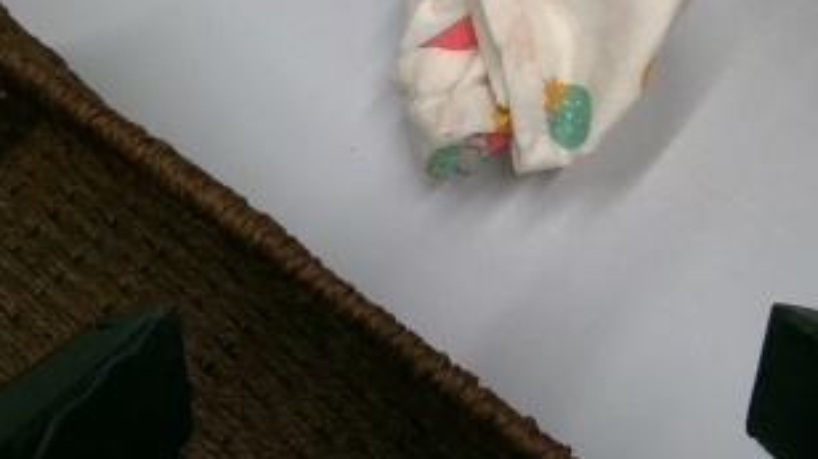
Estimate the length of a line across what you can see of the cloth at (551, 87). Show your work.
Physical size ≈ 9.5 cm
Opposite edges: (399, 87), (644, 87)
Size in pixels = 644 - 399 = 245 px
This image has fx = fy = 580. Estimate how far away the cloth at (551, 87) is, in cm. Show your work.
Distance from the camera = focal length * physical size / size in pixels = 580 * 9.5 / 245 = 22.5 cm
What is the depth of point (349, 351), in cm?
22.8
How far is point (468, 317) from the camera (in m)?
0.229
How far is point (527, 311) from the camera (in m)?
0.228
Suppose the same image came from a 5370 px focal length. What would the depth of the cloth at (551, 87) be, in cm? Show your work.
Distance from the camera = focal length * physical size / size in pixels = 5370 * 9.5 / 245 = 208.2 cm
